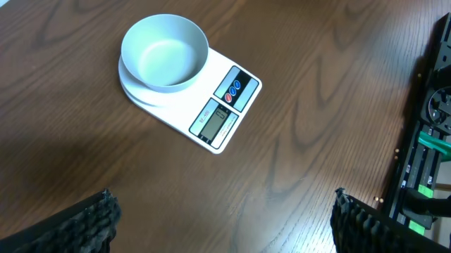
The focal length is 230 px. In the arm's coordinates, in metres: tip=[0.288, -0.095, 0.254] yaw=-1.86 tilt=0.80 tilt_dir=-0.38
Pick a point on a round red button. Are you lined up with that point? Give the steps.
Round red button: pixel (227, 98)
Going straight down, the gripper lands at: (209, 207)
Offset right in the picture: about 0.024 m
Offset up in the picture: about 0.171 m
Picture right, in the arm's axes = (cos(yaw), sin(yaw)) = (cos(-1.86), sin(-1.86)) = (-0.285, -0.958)
Picture up, in the arm's axes = (-sin(yaw), cos(yaw)) = (0.958, -0.285)
Move = offset right * picture right + offset up * picture up = 0.024 * (-0.285, -0.958) + 0.171 * (0.958, -0.285) = (0.157, -0.072) m
Goal = tip + move = (0.288, -0.095) + (0.157, -0.072) = (0.445, -0.167) m
Length of the move = sqrt(0.157^2 + (-0.072)^2) = 0.173 m
Lined up (within 0.02 m)? 0.173 >= 0.02, so no
